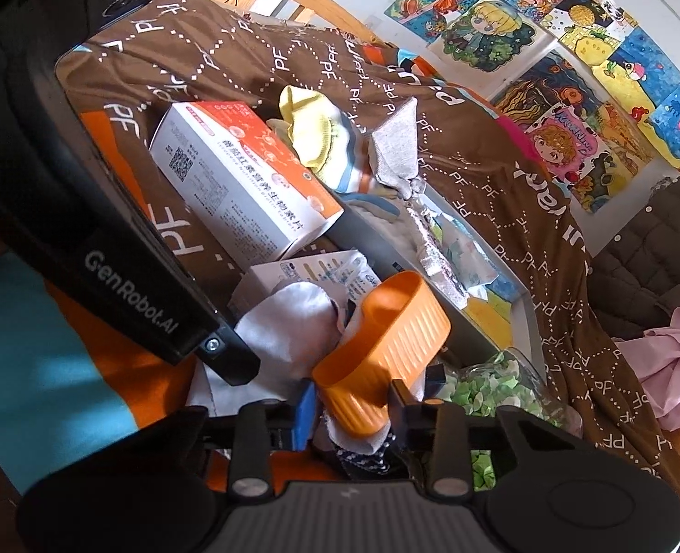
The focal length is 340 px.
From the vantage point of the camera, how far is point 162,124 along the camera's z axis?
7.55 inches

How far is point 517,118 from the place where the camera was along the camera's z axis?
0.974 metres

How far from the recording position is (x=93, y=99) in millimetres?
170

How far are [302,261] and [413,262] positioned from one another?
0.364ft

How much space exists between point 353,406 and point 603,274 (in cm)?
84.2

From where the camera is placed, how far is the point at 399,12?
103.5 cm

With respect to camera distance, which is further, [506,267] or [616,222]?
[616,222]

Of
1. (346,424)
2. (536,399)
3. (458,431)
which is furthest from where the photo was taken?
(536,399)

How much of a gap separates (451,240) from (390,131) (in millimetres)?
125

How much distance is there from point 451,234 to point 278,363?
206 millimetres

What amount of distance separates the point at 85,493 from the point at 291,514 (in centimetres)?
4.0

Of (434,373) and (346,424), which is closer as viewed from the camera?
(346,424)

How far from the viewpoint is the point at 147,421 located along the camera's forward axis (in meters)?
0.113

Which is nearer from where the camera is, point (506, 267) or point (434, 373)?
point (434, 373)

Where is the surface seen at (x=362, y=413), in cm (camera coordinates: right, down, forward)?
(1.0, 6.3, 15.0)

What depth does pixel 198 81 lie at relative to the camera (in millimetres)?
261

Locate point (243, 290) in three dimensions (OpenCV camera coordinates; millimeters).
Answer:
(-54, 7, 185)

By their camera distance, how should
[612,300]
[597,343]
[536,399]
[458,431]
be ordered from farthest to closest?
[612,300] → [597,343] → [536,399] → [458,431]

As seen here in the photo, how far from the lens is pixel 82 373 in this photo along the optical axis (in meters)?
0.103

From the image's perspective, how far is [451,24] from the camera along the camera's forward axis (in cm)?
96.7

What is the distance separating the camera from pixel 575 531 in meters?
0.033

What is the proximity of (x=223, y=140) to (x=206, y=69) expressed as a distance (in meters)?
0.142

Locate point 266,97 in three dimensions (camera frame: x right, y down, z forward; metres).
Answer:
(-0.087, -0.210, 0.356)
